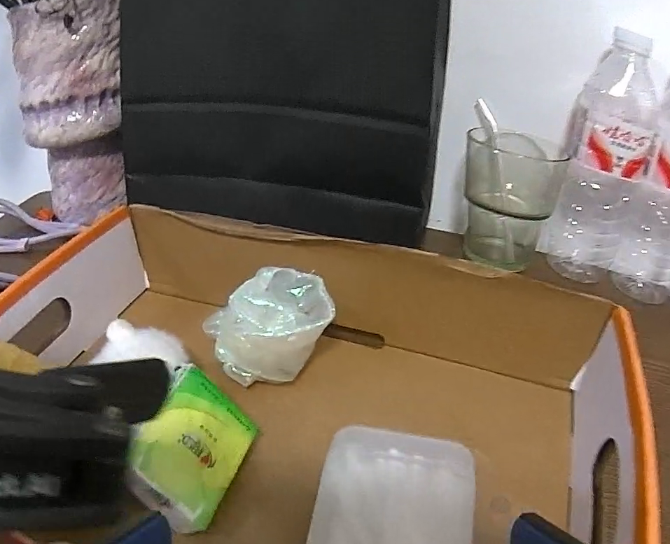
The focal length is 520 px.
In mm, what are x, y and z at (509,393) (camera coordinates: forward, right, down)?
(292, 104, 70)

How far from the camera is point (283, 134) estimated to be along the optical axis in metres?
0.375

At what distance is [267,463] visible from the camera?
245 mm

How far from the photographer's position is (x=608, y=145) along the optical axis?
35.3cm

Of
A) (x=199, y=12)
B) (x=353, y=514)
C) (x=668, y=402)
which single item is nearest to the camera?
(x=353, y=514)

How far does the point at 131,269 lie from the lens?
0.352 meters

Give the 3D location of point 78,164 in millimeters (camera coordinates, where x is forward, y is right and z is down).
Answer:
(450, -240, -114)

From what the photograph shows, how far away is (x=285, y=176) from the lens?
39.1 cm

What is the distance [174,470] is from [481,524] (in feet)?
0.469

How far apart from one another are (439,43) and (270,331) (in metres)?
0.212

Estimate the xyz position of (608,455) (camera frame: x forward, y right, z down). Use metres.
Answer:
(0.204, 0.126, 0.078)

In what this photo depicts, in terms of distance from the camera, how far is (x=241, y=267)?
13.05 inches

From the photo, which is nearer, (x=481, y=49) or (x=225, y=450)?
(x=225, y=450)

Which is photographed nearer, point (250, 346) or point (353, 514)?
point (353, 514)

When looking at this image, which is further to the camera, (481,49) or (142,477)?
(481,49)

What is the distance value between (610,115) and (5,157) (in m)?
0.707

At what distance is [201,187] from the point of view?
0.412m

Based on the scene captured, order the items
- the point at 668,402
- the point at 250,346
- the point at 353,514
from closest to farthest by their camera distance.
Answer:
1. the point at 353,514
2. the point at 250,346
3. the point at 668,402

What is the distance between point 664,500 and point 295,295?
0.236 metres

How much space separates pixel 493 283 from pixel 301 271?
11.4 centimetres

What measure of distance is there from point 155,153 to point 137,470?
0.950ft

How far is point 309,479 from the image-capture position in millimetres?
238

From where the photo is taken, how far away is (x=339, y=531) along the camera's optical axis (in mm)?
177
